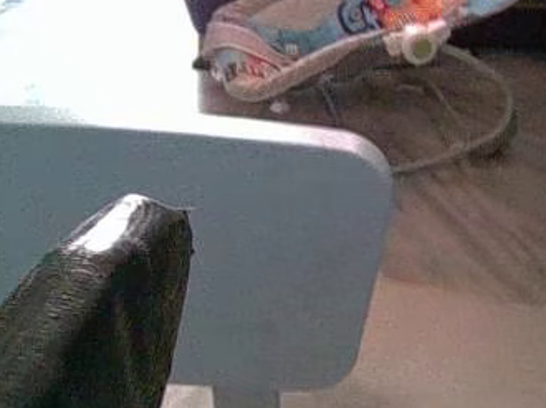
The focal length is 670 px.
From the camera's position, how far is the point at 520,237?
1150 mm

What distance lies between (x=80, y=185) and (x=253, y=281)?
0.366 feet

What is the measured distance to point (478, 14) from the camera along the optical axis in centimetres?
115.3

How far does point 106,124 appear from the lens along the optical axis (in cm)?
37.8

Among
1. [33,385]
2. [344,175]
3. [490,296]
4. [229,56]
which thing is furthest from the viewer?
[229,56]

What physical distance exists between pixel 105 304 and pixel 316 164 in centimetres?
29.4

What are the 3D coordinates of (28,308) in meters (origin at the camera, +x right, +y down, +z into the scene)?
(-0.024, 0.010, 0.071)

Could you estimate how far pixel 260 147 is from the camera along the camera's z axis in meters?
0.366

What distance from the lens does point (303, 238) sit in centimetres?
38.3

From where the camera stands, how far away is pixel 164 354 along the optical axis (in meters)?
0.096

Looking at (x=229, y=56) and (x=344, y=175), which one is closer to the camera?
(x=344, y=175)

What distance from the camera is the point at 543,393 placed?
926 millimetres

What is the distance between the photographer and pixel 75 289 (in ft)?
0.240

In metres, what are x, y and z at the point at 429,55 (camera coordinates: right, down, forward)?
(0.271, -0.259, 1.141)

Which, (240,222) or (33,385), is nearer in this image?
(33,385)

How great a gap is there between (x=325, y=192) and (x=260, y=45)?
1016 millimetres

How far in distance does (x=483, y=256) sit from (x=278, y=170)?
2.760 ft

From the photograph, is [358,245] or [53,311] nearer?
[53,311]

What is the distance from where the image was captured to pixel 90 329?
0.071 meters

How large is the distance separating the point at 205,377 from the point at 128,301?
15.18 inches

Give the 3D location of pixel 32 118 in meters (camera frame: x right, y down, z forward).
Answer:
(-0.130, -0.047, 0.387)

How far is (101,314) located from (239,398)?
40.8 cm

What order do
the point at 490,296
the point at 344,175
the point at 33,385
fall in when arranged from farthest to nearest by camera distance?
the point at 490,296, the point at 344,175, the point at 33,385
